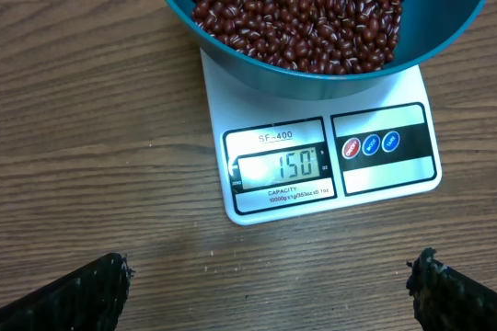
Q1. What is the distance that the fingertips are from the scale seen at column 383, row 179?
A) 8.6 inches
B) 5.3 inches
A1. B

